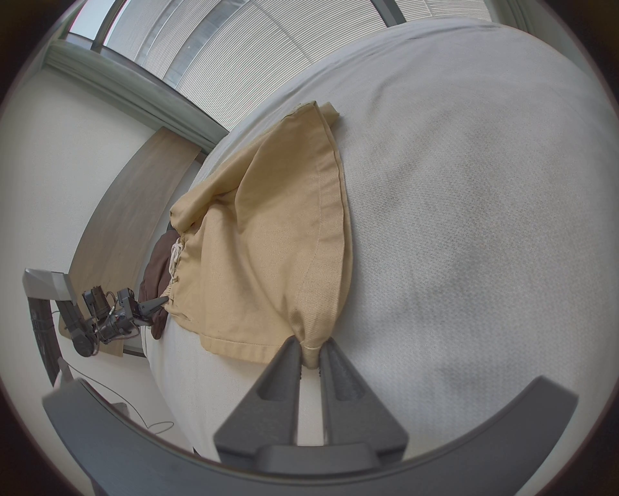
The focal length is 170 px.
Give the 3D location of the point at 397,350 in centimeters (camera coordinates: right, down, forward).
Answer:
(4.3, 5.0, 6.8)

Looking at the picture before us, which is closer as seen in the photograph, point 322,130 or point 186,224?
point 322,130

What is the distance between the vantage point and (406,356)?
6.4cm

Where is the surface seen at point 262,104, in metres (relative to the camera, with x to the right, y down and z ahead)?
(-0.237, -0.735, 0.683)

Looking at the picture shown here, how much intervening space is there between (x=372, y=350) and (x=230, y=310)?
117mm

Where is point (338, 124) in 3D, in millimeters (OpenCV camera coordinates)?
(35, -145, 169)

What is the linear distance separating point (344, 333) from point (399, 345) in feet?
0.10

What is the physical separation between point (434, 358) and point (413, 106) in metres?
0.19

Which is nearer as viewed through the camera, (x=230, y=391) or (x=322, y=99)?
(x=230, y=391)

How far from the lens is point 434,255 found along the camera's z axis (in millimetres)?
73

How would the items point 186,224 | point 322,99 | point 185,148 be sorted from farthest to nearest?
1. point 185,148
2. point 186,224
3. point 322,99

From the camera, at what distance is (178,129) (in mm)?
886

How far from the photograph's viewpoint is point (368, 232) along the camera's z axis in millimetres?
102

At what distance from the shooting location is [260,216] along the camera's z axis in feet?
0.56

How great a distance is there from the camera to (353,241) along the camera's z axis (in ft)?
0.35

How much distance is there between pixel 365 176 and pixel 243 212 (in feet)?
0.44

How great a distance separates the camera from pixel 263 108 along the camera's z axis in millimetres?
581

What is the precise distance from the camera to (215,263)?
0.533 feet

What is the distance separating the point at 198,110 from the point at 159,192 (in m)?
0.64

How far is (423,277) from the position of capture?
7.4 cm

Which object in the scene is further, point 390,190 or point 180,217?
point 180,217

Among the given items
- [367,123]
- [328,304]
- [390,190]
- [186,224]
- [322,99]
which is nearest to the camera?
[328,304]

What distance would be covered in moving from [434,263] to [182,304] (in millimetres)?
333
